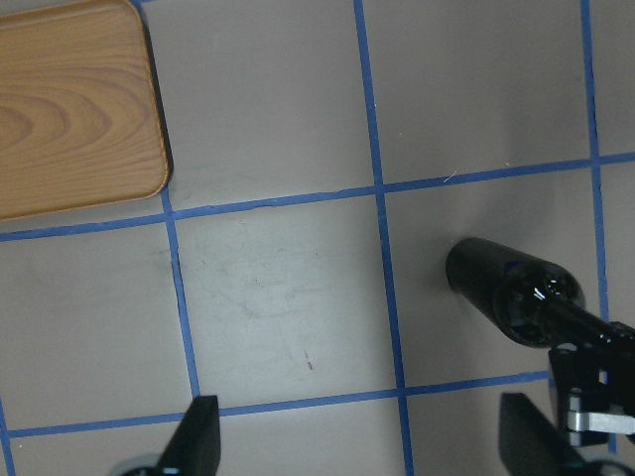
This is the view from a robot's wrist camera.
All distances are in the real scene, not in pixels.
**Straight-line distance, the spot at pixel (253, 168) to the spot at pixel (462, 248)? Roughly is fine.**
10 inches

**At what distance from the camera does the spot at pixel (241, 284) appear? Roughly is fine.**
21 inches

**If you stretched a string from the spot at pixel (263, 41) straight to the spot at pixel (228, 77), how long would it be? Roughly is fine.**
2 inches

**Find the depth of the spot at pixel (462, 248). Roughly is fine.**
19 inches

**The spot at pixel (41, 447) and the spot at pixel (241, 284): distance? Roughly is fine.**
13 inches

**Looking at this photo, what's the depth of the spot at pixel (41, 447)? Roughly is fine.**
22 inches

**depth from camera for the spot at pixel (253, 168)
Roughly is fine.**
20 inches

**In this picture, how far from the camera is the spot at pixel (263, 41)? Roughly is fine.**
20 inches

